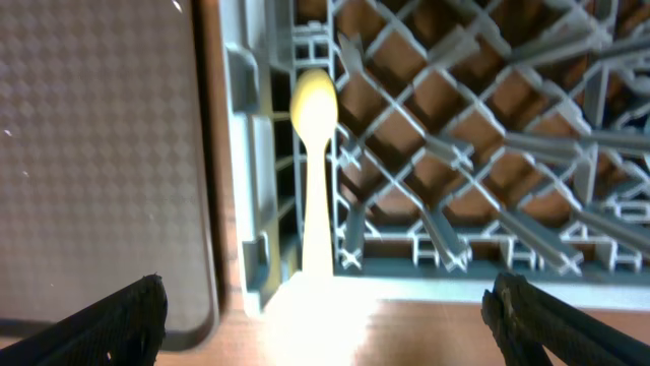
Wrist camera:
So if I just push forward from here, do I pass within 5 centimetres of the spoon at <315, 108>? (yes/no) Yes.
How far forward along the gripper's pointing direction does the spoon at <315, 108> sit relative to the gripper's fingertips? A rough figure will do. 0.16 metres.
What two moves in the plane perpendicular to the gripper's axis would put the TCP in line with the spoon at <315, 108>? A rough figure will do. 0.01 metres to the left, 0.02 metres up.
